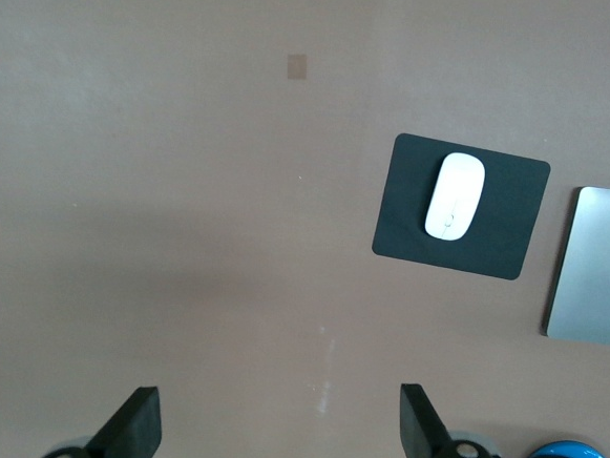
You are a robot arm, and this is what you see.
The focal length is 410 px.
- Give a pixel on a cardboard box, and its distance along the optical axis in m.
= Not visible
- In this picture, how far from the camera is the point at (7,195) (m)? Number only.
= 0.548
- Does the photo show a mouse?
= Yes
